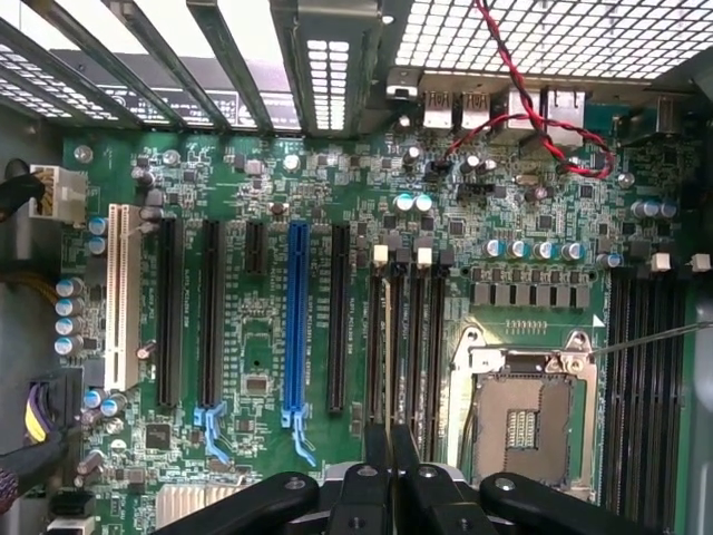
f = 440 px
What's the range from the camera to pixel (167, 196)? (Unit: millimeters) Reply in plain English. Pixel (167, 196) has a depth from the camera of 214 mm.
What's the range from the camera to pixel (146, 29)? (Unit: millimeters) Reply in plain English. Pixel (146, 29) has a depth from the camera of 121 mm.
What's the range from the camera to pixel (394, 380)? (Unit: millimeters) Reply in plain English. Pixel (394, 380) has a depth from the camera of 219 mm.
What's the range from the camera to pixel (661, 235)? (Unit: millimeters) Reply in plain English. Pixel (661, 235) has a depth from the camera of 226 mm.
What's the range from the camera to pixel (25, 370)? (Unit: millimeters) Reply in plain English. Pixel (25, 370) has a depth from the camera of 198 mm.
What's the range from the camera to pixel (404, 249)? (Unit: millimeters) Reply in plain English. Pixel (404, 249) has a depth from the camera of 202 mm.
